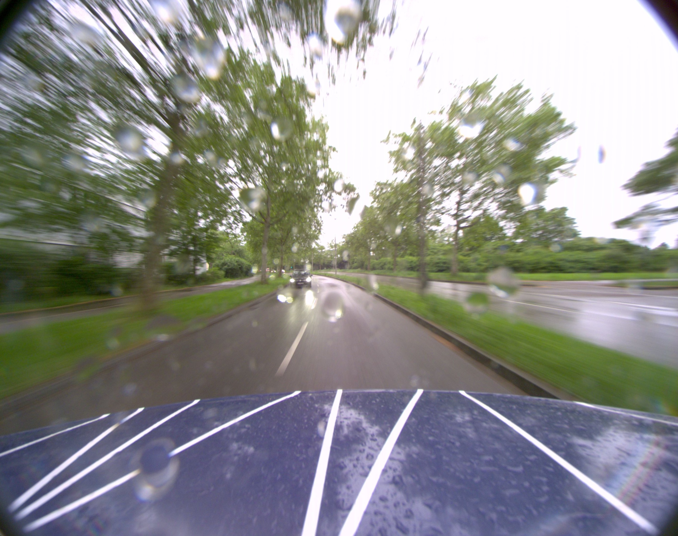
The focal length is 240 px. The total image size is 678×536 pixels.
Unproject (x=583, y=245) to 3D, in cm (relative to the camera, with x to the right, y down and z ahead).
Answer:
(3546, -367, 3472)

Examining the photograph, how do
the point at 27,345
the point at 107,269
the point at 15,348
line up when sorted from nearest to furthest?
the point at 15,348
the point at 27,345
the point at 107,269

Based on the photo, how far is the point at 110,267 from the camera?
1363cm

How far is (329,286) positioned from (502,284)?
1311 cm

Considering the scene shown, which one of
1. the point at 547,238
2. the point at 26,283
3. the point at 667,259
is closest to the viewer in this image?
the point at 26,283

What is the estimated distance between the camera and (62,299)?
11490mm

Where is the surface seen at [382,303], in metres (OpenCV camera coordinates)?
(1.86, 1.46, 10.54)

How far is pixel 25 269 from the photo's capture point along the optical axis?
9583 millimetres

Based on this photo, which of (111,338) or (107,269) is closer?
(111,338)

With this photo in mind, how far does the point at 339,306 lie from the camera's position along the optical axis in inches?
416

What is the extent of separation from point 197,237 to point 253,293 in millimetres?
14771

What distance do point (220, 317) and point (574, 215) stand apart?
181 ft

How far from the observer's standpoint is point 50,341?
17.5ft

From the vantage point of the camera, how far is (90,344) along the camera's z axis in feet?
16.8

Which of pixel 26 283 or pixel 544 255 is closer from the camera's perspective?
pixel 26 283

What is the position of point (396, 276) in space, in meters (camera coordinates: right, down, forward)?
(7.52, 0.83, 31.71)

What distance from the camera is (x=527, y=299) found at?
34.2 ft

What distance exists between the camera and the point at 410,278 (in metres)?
28.0

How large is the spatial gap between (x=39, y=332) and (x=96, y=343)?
2.07m

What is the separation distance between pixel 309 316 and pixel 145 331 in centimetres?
457

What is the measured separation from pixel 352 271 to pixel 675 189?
164ft

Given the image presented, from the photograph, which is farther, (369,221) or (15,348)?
(369,221)

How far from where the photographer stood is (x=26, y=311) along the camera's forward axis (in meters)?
9.23
